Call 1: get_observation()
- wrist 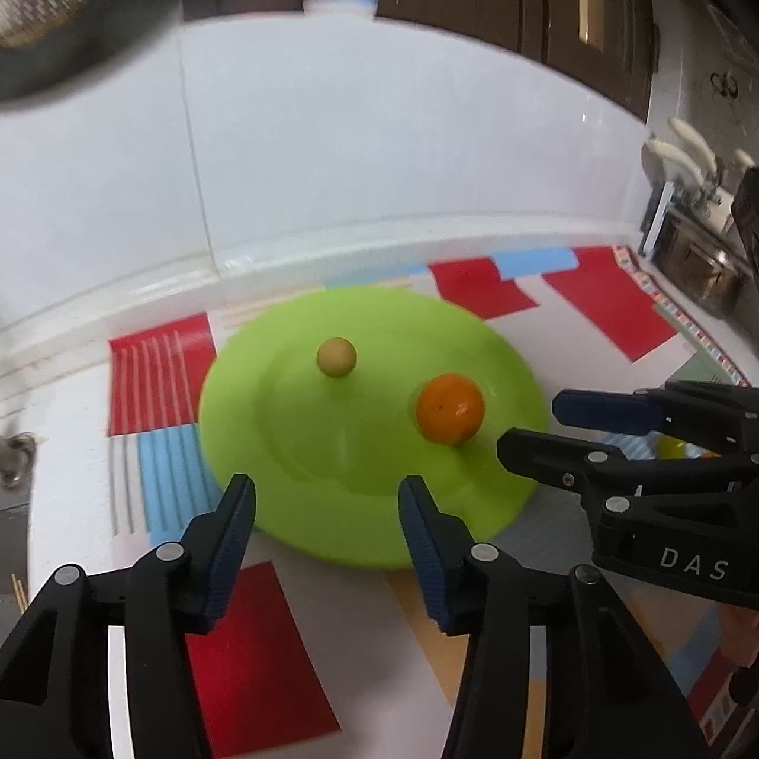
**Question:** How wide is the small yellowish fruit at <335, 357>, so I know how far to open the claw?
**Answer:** About 2.7 cm.

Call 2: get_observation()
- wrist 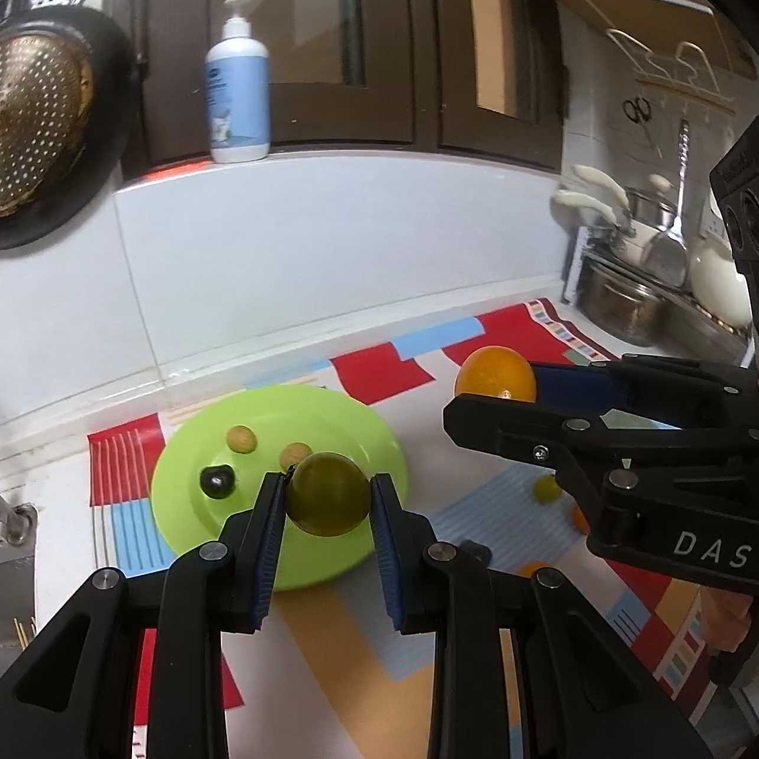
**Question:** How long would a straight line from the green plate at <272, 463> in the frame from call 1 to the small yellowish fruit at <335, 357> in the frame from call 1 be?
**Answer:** About 8.4 cm.

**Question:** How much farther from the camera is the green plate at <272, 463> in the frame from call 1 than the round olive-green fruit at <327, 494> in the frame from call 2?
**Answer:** 8.5 cm.

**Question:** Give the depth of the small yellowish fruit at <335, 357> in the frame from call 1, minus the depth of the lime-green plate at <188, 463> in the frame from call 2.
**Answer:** -6.8 cm.

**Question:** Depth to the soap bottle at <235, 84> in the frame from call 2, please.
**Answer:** About 22.8 cm.

